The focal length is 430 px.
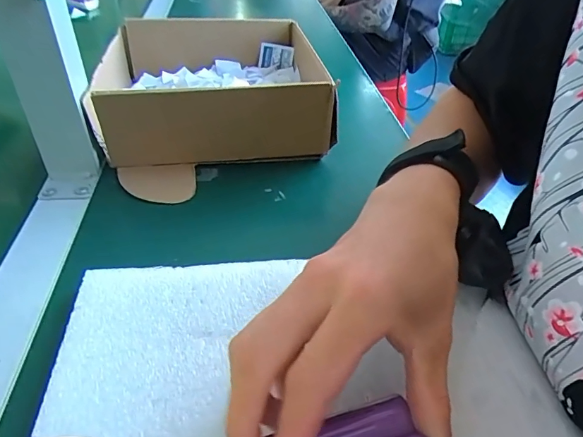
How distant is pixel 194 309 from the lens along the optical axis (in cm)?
25.6

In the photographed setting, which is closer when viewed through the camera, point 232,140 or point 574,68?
point 574,68

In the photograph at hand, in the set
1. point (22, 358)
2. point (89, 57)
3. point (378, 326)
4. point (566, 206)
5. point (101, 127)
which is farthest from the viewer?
point (89, 57)

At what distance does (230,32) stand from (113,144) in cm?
23.8

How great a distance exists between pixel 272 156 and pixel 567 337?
273 millimetres

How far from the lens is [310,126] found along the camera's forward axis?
0.387 metres

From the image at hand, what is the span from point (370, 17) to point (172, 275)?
3.653ft

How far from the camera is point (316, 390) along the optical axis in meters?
0.149

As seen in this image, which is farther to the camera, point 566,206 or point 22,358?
point 22,358

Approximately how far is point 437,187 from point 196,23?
0.386 m

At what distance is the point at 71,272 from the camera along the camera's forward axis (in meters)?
0.294

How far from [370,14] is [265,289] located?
43.64 inches

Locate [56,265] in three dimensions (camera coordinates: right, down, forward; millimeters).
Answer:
(-159, 32, 291)

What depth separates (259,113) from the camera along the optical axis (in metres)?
0.371

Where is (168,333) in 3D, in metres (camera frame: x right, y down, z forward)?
(-0.070, 0.065, 0.243)

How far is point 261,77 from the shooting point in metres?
0.498

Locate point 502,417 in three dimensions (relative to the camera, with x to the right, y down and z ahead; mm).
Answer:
(102, 96, 206)

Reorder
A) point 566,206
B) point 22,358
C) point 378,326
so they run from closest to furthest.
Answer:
point 378,326 < point 566,206 < point 22,358

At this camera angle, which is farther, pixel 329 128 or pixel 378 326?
pixel 329 128

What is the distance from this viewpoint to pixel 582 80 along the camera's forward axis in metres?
0.210

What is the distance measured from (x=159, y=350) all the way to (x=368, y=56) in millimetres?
1207

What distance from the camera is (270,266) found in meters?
0.283

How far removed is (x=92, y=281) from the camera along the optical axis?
26.7 centimetres
